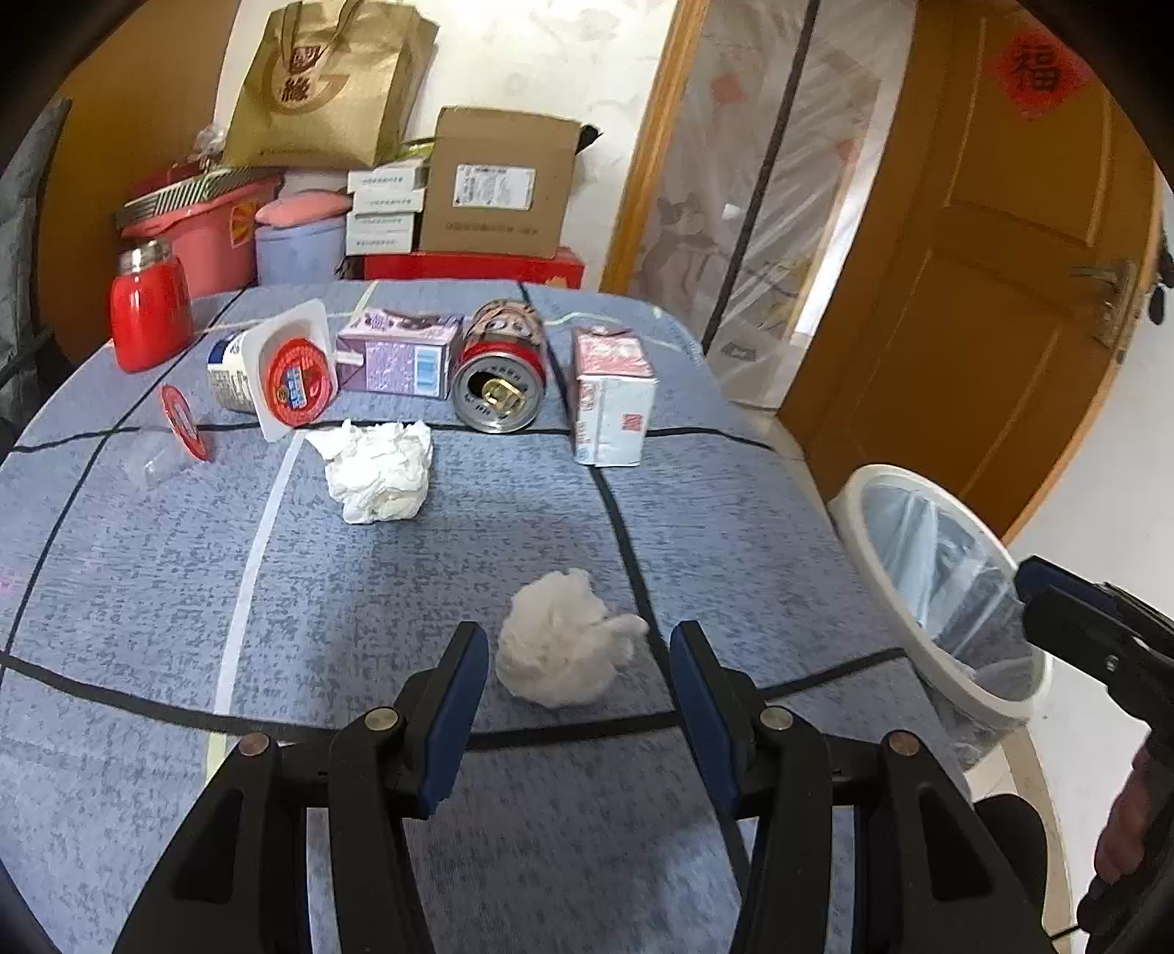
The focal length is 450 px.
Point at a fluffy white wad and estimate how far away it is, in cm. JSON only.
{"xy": [562, 650], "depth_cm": 12.4}
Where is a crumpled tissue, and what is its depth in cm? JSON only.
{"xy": [378, 470], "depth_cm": 15.6}
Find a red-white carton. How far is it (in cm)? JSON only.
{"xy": [610, 397], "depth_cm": 20.4}
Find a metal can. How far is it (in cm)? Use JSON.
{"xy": [503, 379], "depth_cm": 22.0}
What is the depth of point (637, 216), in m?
0.790
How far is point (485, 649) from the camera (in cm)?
11.1
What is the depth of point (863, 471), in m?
0.303
